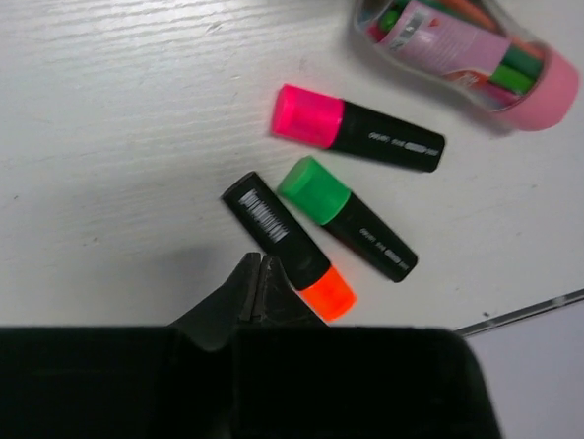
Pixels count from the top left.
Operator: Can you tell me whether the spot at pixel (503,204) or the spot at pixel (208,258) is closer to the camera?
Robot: the spot at pixel (208,258)
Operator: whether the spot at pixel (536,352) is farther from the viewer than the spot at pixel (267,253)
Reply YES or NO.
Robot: YES
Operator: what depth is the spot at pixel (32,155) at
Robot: 17.9 cm
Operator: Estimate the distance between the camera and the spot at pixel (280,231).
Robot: 21.4 cm
